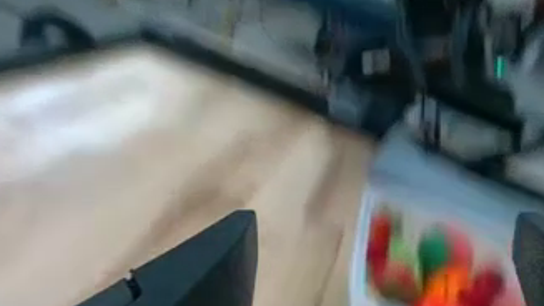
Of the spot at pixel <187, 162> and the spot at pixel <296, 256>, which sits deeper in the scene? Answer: the spot at pixel <187, 162>
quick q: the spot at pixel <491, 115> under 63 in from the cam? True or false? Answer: true
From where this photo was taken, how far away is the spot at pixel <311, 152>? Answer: 19.5 in
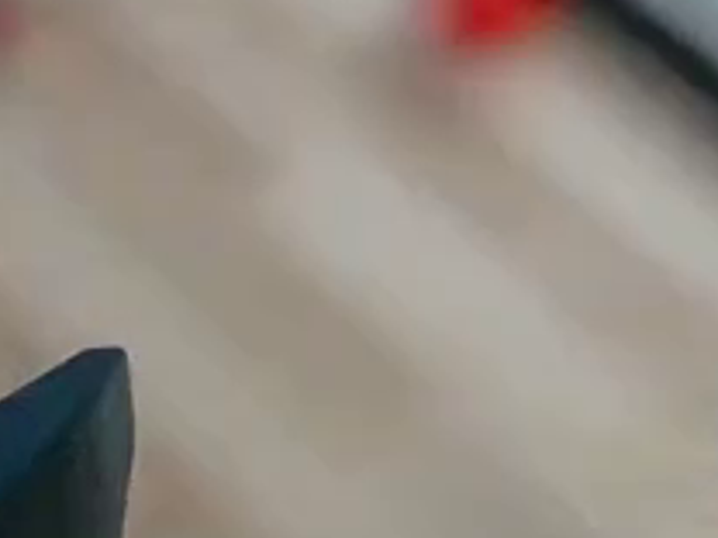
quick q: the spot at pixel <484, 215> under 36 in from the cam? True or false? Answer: true
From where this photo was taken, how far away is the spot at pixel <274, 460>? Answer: 14.4 in
